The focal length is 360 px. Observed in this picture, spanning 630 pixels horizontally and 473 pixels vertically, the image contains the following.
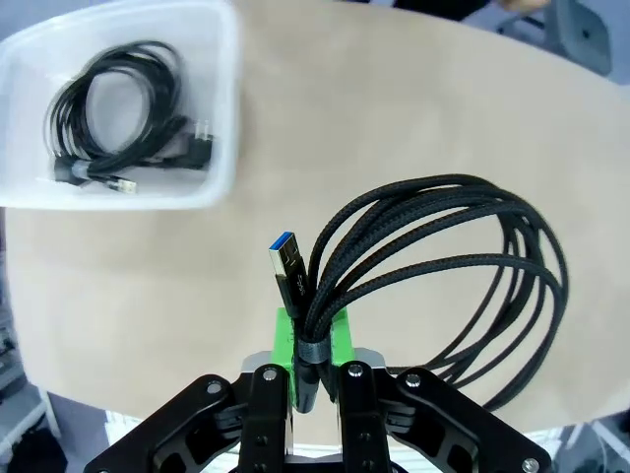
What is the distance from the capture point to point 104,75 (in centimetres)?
37.3

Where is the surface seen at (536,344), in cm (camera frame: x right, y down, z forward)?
(33.1, 15.1, 44.4)

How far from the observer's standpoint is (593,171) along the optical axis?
40.7cm

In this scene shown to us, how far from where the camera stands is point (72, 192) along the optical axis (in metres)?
0.36

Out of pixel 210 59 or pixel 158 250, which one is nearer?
pixel 210 59

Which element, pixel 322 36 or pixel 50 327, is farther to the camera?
pixel 50 327

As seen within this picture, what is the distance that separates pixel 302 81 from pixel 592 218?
1.494 feet

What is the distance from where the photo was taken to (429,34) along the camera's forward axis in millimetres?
380

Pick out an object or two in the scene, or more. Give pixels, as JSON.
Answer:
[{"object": "stored cable", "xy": [123, 113]}]

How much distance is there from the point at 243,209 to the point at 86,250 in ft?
0.76

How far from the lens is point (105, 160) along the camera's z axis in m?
0.32

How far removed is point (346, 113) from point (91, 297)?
41.6 centimetres

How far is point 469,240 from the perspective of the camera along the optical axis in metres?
0.42

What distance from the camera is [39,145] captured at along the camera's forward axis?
1.248 feet

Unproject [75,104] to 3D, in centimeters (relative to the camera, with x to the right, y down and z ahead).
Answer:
(-28.2, -16.3, 33.3)

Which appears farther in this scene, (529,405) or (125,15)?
(529,405)

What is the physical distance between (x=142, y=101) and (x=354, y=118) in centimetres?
26.1

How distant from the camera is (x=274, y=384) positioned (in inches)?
3.96
